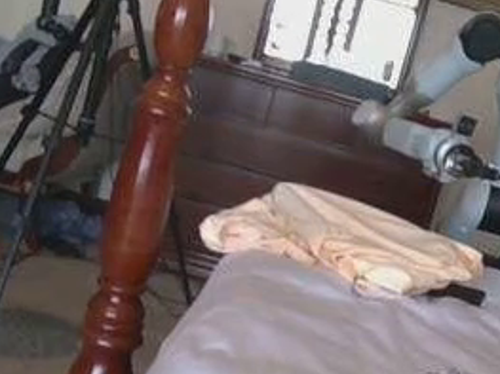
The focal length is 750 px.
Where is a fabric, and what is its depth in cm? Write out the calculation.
Position in the image: (377, 249)
Edge pixels: (228, 210), (477, 274)
Apparent span = sqrt((477 - 228)^2 + (274 - 210)^2) = 257 px
True span ≈ 47.6 cm
Depth = focal length * true span / apparent span = 750 * 47.6 / 257 = 138.9 cm
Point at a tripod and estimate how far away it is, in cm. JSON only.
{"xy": [90, 38], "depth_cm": 191.5}
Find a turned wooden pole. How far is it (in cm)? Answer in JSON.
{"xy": [101, 373], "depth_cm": 122.5}
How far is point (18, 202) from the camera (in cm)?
298.8
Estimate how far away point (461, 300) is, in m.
1.34
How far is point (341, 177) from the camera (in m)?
3.09
